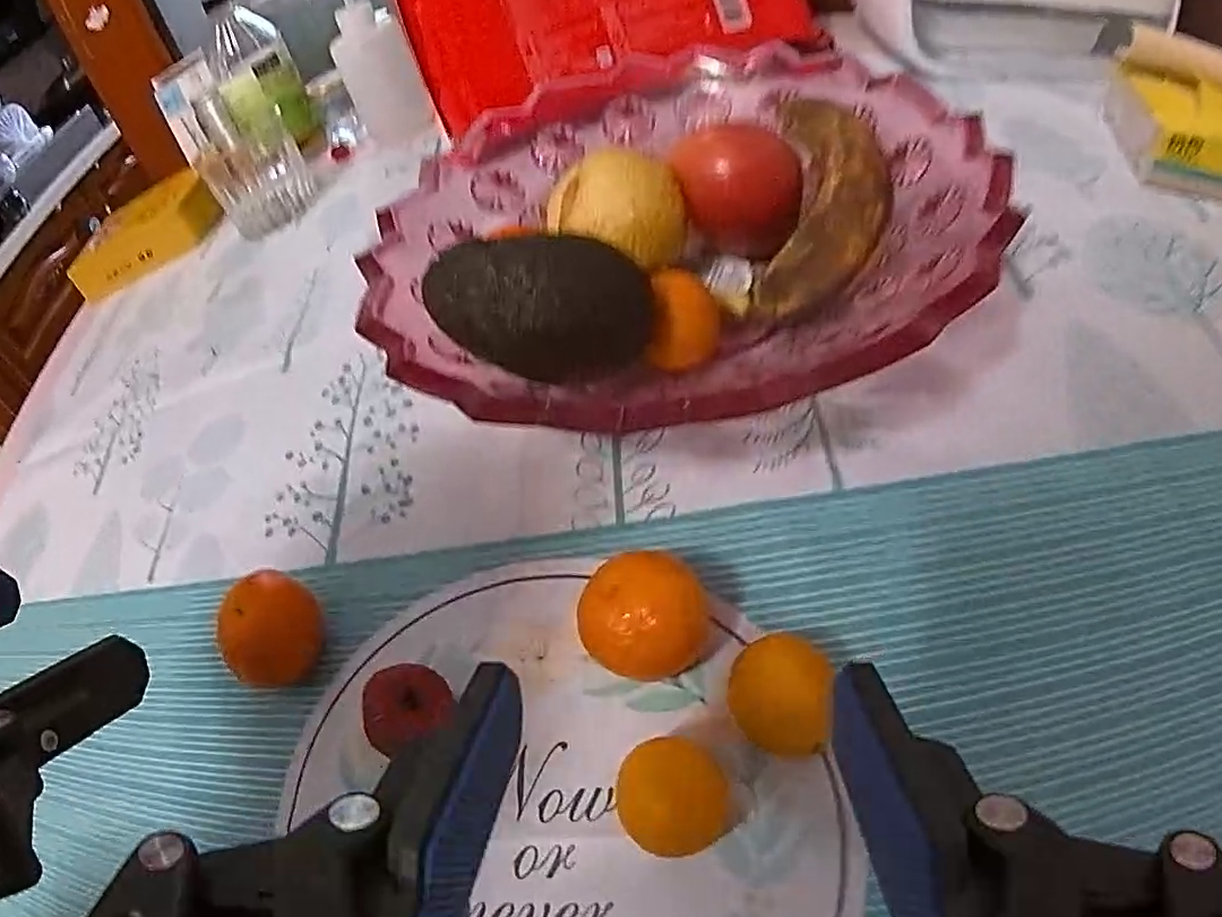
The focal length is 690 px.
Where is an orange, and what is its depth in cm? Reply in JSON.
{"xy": [644, 608], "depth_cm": 19.6}
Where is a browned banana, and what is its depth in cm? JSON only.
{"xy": [844, 215], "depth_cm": 25.7}
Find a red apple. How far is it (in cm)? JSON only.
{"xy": [738, 173], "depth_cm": 27.0}
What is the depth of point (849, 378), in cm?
18.5
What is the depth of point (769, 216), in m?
0.277
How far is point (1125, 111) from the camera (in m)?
0.324
